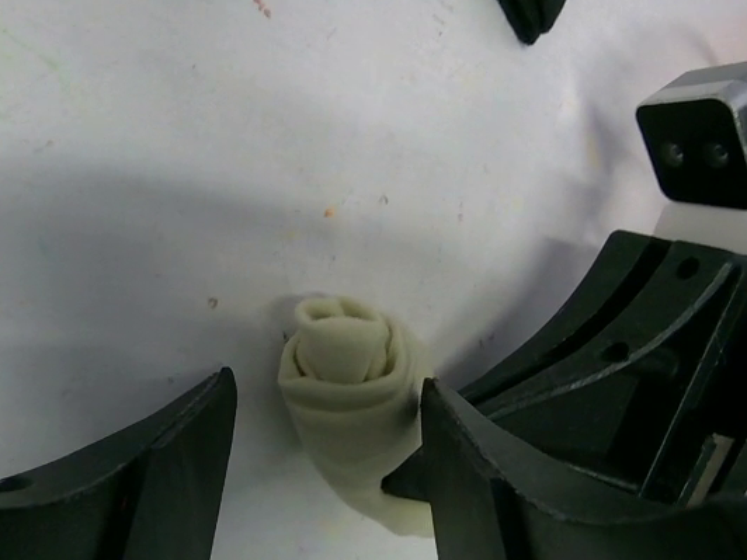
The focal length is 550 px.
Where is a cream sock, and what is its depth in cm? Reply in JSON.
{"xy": [355, 368], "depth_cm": 15.0}
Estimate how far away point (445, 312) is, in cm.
20.4
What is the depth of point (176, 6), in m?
0.124
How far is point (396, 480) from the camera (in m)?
0.169
